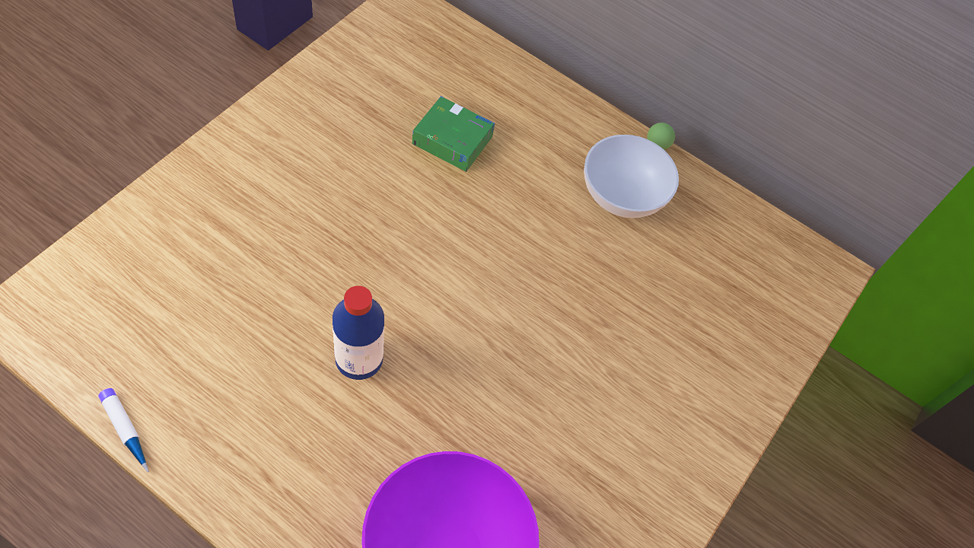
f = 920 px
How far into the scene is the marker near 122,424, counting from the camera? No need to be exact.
Judging by eye, the marker near 122,424 is 1022 mm from the camera.

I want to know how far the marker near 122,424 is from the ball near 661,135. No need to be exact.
The straight-line distance between the marker near 122,424 and the ball near 661,135 is 803 mm.

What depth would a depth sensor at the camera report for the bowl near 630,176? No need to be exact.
The distance from the camera to the bowl near 630,176 comes out to 1302 mm.

